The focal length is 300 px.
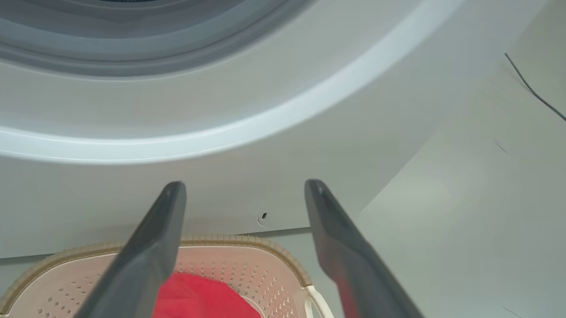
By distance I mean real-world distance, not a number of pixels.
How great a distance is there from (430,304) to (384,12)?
505 mm

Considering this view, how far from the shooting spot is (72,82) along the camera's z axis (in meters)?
0.20

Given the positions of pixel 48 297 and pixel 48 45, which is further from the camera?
pixel 48 297

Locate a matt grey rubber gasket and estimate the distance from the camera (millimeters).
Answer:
[91, 45], 190 millimeters

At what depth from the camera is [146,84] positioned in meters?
0.22

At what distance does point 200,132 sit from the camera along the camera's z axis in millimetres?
259

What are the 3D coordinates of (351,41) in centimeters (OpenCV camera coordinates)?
(4.9, -8.5, 22.5)

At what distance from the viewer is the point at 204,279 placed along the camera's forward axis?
1.068 feet

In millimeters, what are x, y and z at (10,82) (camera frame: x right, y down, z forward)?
(-194, -55, 189)

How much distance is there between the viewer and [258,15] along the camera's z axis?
20.6cm

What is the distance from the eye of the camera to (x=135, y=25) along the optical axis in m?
0.19

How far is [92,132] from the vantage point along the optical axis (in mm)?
234

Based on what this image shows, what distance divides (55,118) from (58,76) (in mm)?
38

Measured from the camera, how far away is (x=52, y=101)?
207 millimetres

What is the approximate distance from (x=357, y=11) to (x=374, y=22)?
0.57 inches

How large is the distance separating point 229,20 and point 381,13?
0.342 ft
